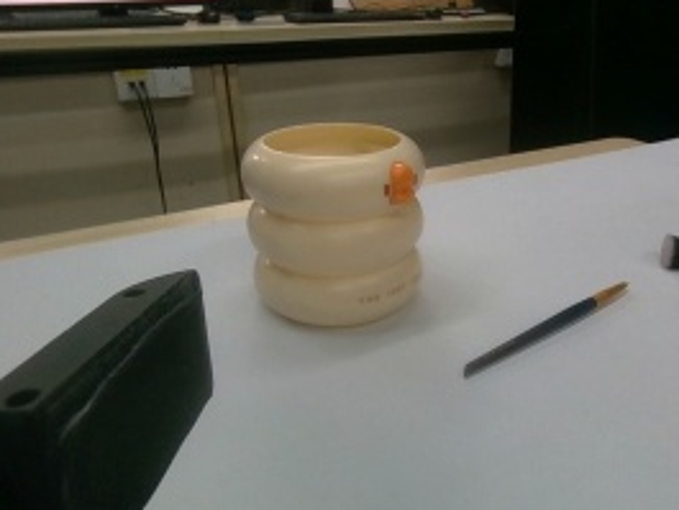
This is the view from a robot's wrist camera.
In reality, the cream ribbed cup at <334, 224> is 0.096 metres wide.
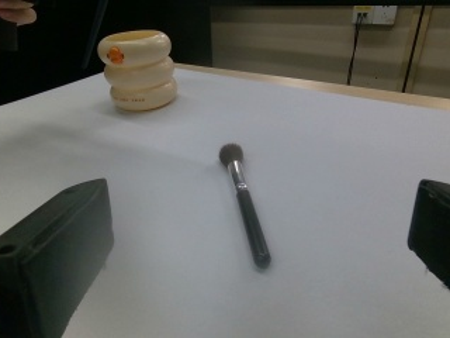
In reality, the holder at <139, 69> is 0.097 metres wide.
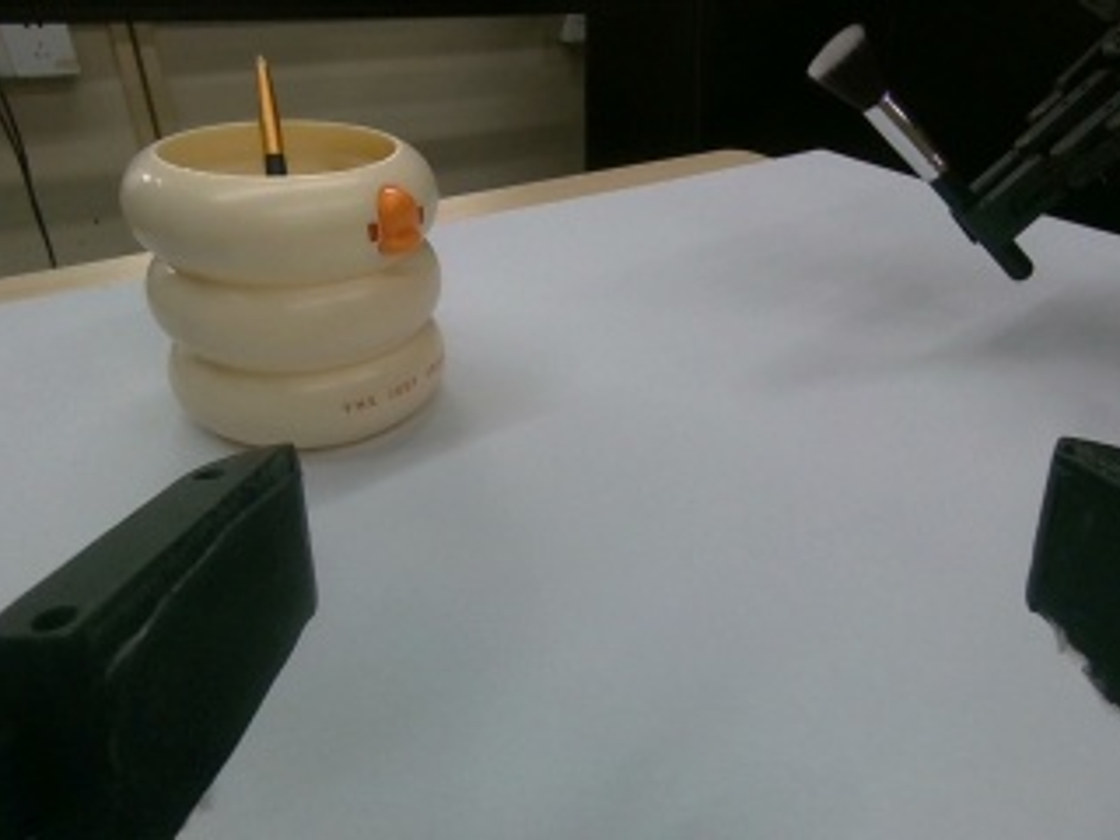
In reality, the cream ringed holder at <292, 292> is 0.098 metres wide.
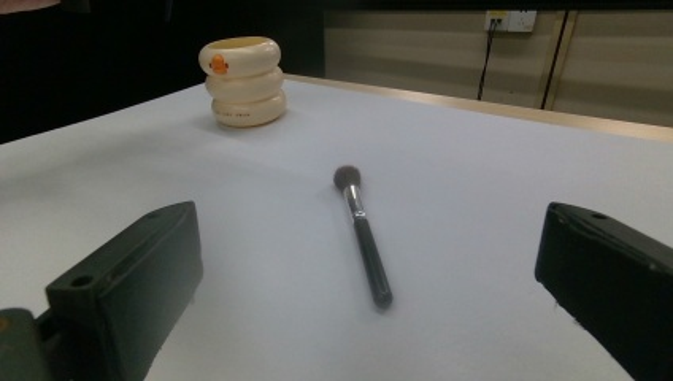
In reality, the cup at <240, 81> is 0.096 metres wide.
